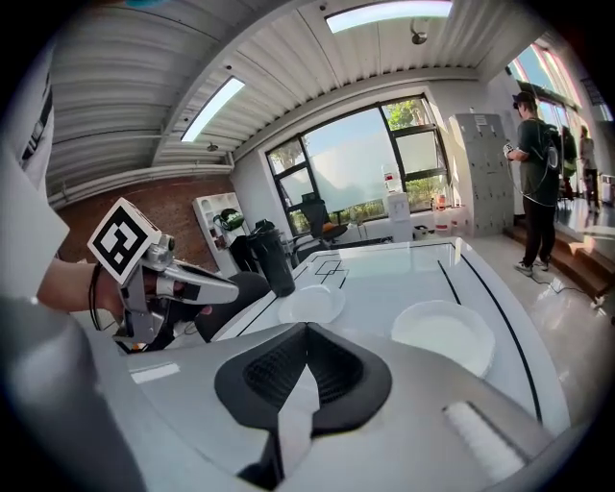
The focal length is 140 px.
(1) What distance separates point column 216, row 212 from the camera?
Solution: 2.65 meters.
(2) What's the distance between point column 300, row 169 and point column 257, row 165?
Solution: About 0.99 meters, straight-line.
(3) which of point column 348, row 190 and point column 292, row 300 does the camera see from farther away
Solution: I'd go with point column 348, row 190.
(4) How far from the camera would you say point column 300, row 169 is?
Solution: 2.89 meters or so.
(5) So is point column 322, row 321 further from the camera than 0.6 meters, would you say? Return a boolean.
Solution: False
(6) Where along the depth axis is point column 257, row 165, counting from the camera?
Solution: 2.90 meters from the camera.
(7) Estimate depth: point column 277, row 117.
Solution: Around 2.19 meters.
